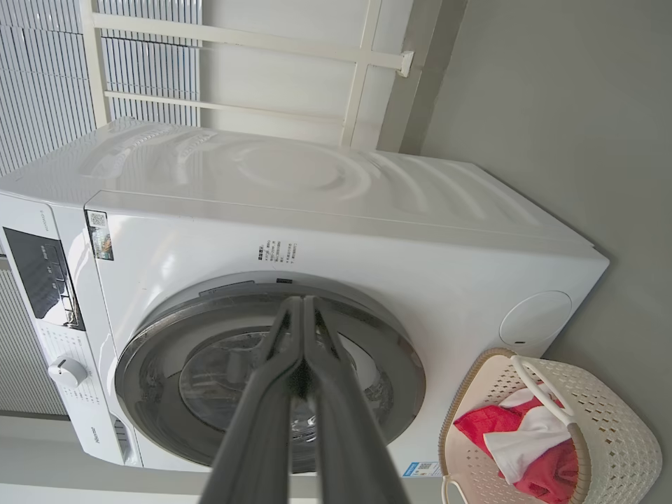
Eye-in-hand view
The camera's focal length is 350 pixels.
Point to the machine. <299, 210>
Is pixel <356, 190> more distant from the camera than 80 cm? No.
